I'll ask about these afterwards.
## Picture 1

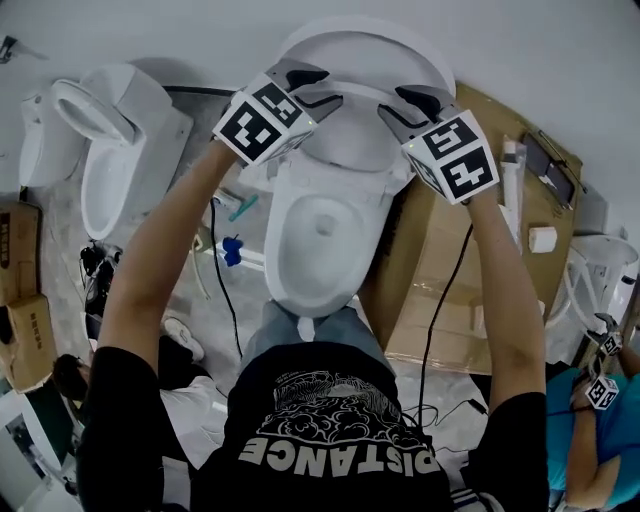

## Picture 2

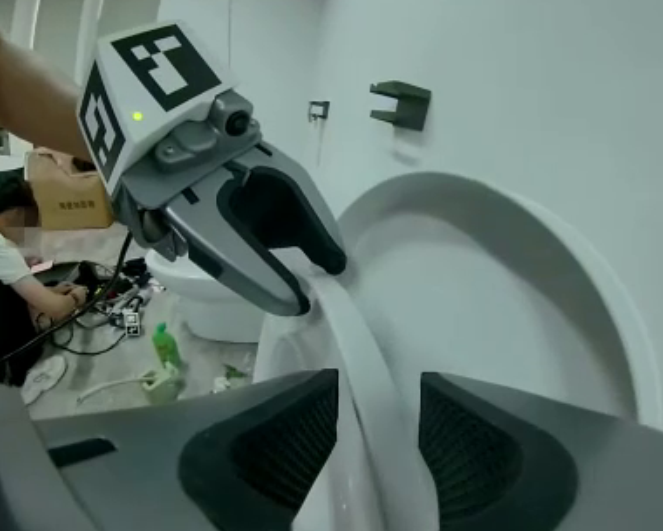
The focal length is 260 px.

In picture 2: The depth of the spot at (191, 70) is 12.8 cm.
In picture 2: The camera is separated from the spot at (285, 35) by 211.8 cm.
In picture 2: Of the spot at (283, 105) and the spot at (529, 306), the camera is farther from the spot at (283, 105).
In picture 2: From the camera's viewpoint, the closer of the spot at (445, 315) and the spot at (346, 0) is the spot at (445, 315).
